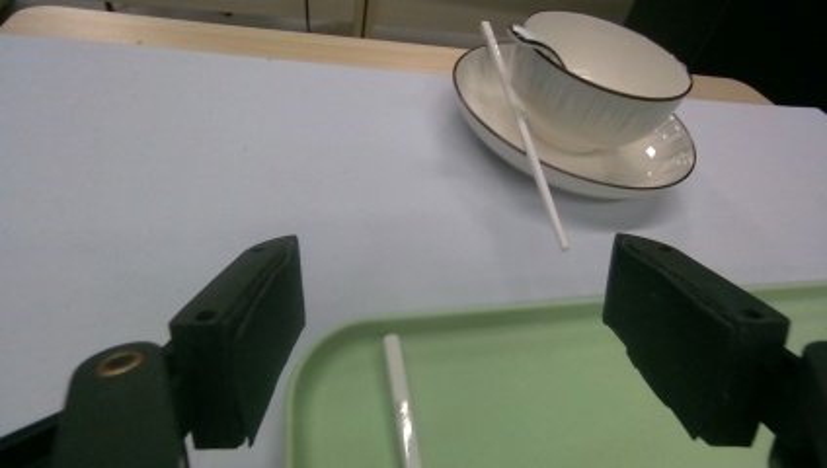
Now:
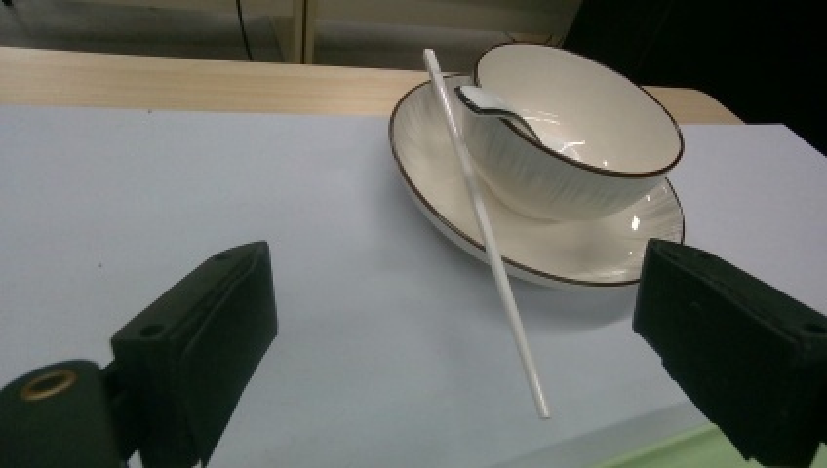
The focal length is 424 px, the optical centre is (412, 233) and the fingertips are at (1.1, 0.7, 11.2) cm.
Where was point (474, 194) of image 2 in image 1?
[518, 117]
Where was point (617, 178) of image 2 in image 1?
[633, 100]
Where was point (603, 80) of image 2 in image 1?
[629, 41]
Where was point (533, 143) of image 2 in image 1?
[564, 71]
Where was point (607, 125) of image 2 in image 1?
[630, 71]
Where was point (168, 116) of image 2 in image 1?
[283, 63]
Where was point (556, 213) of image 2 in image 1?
[584, 135]
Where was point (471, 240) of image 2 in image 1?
[514, 147]
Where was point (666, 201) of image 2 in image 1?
[679, 138]
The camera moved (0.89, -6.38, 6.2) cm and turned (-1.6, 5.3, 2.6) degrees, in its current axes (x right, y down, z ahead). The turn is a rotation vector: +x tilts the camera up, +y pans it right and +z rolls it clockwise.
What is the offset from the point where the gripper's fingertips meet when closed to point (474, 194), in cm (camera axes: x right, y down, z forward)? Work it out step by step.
In image 1: (518, 117)
Lens distortion: small
Corrected for the turn = (518, 117) rotated by (1.6, -5.3, -2.6) degrees = (472, 103)
Shift in y = 103 - 194 = -91 px
Pixels from centre = 103 - 233 = -130 px
Depth = (focal length * move down - pixels from centre * move ahead) / shift = (424 * (-6.38) - (-130) * 6.2) / (-91) = (-2705.12 - (-806)) / (-91) = -1899.12 / (-91) = 20.9 cm
Right of the camera = (x - centre x) * depth / focal length = (474 - 412) * 20.9 / 424 = 3.1 cm
Down from the camera = (y - centre y) * depth / focal length = (194 - 233) * 20.9 / 424 = -1.9 cm
Offset = (right, down, depth) - fingertips = (3.1, -1.9, 20.9) - (1.1, 0.7, 11.2) = (2.0, -2.6, 9.7) cm
Would closing now pinch that exact spot? no
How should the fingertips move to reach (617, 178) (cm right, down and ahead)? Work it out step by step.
In image 1: (633, 100)
Lens distortion: small
Corrected for the turn = (633, 100) rotated by (1.6, -5.3, -2.6) degrees = (581, 84)
Shift in y = 84 - 178 = -94 px
Pixels from centre = 84 - 233 = -149 px
Depth = (focal length * move down - pixels from centre * move ahead) / shift = (424 * (-6.38) - (-149) * 6.2) / (-94) = (-2705.12 - (-923.8)) / (-94) = -1781.32 / (-94) = 19.0 cm
Right of the camera = (x - centre x) * depth / focal length = (617 - 412) * 19.0 / 424 = 9.2 cm
Down from the camera = (y - centre y) * depth / focal length = (178 - 233) * 19.0 / 424 = -2.5 cm
Offset = (right, down, depth) - fingertips = (9.2, -2.5, 19.0) - (1.1, 0.7, 11.2) = (8.1, -3.2, 7.8) cm
Would closing now pinch that exact spot? no
